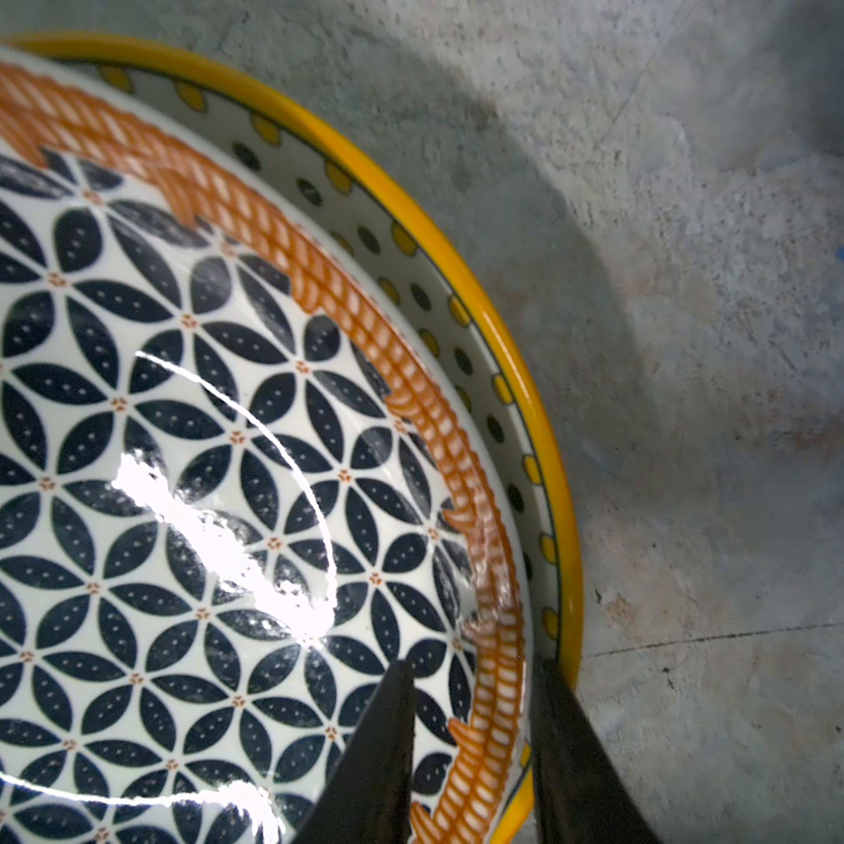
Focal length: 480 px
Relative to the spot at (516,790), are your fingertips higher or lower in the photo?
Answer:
Higher.
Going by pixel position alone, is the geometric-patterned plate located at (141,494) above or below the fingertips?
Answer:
Above.
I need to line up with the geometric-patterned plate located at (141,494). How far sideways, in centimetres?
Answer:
Left by 8.1 cm.
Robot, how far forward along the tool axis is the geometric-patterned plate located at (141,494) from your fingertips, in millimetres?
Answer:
38 mm.
